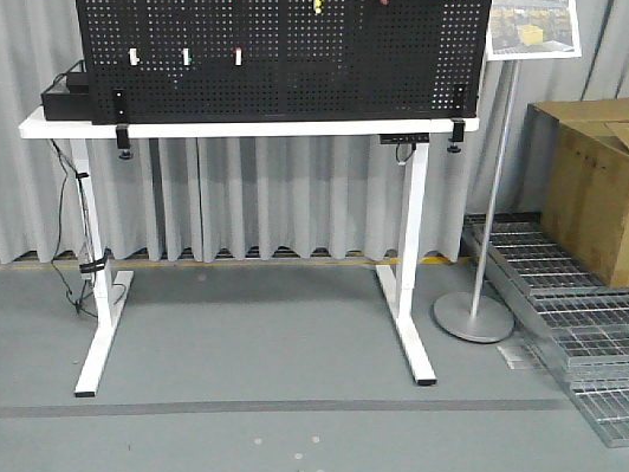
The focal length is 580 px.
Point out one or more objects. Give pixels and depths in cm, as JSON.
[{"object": "metal sign stand", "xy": [524, 23], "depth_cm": 167.2}, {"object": "black perforated pegboard panel", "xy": [194, 25], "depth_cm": 138.2}, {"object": "cardboard box", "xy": [589, 168], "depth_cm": 198.2}]
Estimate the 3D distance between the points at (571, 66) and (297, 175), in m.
1.149
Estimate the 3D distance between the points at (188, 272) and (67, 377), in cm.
67.7
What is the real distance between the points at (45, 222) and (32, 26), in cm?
76.5
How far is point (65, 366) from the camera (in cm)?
190.9
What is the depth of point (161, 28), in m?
1.378
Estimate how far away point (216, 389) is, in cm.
180.6
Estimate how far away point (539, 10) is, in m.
1.666
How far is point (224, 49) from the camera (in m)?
1.393
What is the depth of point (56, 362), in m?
1.916
